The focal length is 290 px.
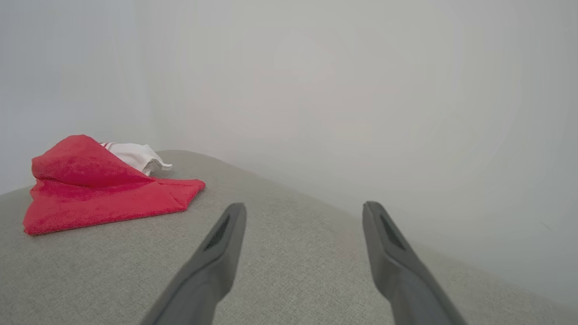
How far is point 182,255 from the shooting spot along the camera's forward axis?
313 mm

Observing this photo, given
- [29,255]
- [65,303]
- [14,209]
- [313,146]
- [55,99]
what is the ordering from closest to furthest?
1. [65,303]
2. [29,255]
3. [14,209]
4. [313,146]
5. [55,99]

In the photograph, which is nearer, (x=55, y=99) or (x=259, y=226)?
(x=259, y=226)

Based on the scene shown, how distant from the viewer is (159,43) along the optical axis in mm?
815

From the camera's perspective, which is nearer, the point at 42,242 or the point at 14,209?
the point at 42,242

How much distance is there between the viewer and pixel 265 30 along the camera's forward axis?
58.3 centimetres

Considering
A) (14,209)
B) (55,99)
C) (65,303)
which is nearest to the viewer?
(65,303)

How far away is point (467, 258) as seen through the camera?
0.491 meters

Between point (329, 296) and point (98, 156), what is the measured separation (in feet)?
1.186

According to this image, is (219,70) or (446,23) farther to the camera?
(219,70)

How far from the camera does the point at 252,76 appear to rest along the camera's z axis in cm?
64.7

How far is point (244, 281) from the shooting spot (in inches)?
11.21

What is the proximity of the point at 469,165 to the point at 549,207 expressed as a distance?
12.3 centimetres

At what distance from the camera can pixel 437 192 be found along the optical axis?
1.595 feet

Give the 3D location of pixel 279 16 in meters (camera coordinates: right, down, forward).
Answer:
(-0.019, -0.284, 0.552)

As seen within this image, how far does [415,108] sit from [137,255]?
1.456 feet

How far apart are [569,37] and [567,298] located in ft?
1.284

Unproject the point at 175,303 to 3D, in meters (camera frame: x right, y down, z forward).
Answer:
(-0.027, 0.033, 0.067)

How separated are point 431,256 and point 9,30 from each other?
101.0 cm

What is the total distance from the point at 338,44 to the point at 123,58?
729 mm

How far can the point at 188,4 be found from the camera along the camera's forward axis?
692 mm

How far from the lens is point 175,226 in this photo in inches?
14.18

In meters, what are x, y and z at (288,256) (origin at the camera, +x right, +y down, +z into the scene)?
(-0.001, 0.106, 0.323)
